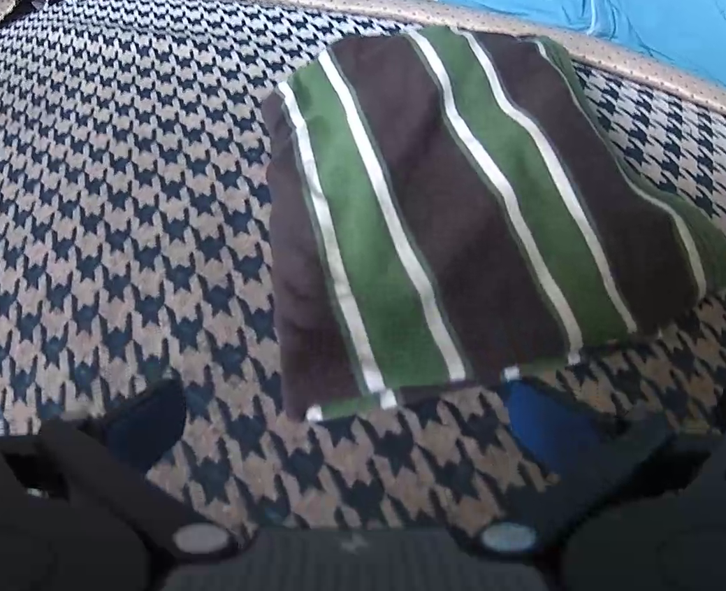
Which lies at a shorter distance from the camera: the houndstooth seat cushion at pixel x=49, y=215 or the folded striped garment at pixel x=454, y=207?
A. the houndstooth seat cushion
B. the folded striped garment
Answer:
B. the folded striped garment
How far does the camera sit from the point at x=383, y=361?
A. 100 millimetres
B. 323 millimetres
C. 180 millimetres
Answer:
C. 180 millimetres
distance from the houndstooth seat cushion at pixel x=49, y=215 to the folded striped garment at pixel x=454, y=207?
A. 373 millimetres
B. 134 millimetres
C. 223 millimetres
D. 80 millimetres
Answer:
C. 223 millimetres
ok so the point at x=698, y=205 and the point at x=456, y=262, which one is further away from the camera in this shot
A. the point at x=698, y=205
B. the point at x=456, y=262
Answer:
A. the point at x=698, y=205
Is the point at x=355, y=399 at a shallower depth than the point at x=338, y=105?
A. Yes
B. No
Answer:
A. Yes
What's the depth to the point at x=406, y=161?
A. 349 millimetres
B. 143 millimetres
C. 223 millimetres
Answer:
C. 223 millimetres
